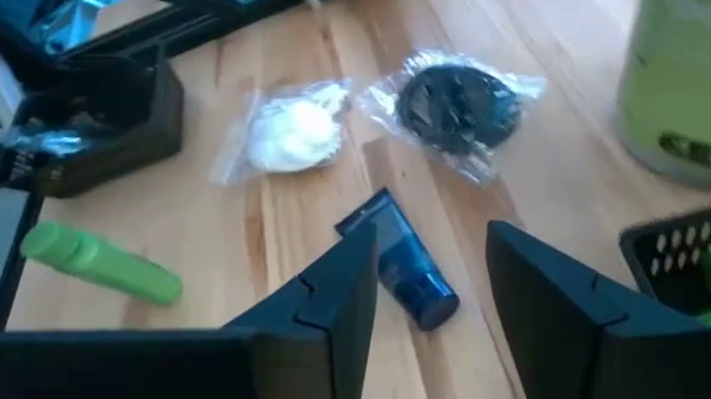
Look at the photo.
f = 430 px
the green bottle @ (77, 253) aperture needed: 2.5 centimetres.
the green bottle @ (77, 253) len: 9.9 centimetres.
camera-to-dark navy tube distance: 24.2 centimetres.
